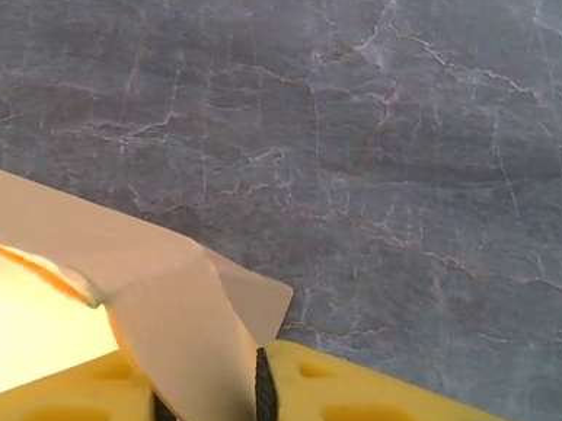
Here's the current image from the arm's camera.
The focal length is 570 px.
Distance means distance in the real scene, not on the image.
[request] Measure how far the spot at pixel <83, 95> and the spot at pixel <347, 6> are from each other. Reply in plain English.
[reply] ~11.9 centimeters
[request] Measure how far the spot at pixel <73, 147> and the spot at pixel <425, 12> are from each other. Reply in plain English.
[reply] ~15.4 centimeters
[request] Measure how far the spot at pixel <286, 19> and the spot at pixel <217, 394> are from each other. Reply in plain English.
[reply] ~18.1 centimeters
